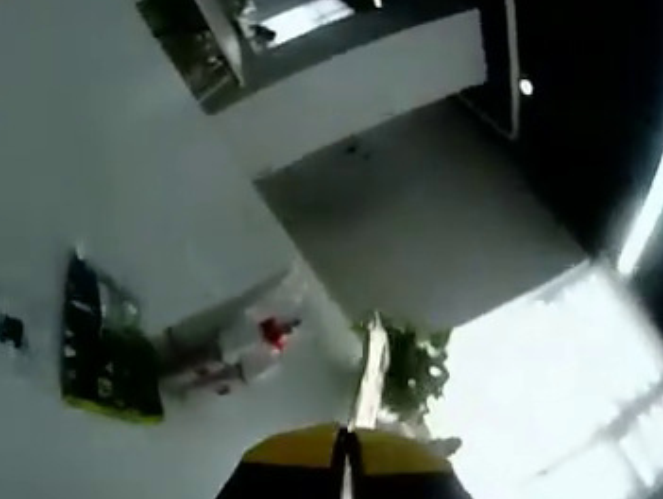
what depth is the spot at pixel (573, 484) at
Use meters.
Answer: 1.82
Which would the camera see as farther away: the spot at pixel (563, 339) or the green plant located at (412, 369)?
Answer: spot at pixel (563, 339)
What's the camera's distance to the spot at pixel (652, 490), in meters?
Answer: 1.59
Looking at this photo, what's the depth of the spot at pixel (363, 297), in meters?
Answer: 2.91
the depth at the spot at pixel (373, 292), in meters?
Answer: 2.91
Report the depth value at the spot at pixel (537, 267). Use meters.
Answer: 2.64
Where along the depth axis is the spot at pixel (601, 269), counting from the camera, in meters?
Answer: 2.46
